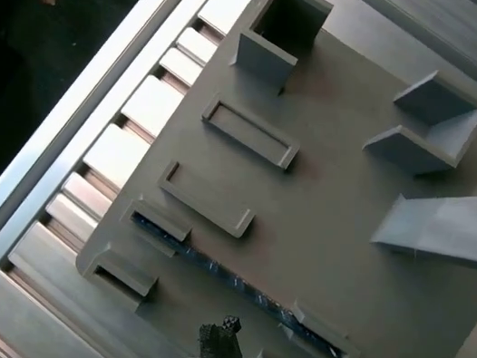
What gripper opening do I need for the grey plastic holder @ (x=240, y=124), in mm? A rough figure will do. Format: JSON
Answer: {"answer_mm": 17}
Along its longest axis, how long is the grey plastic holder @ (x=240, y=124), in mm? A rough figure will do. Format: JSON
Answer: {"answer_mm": 57}
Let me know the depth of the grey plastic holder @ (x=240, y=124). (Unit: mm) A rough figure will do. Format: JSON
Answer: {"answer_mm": 207}
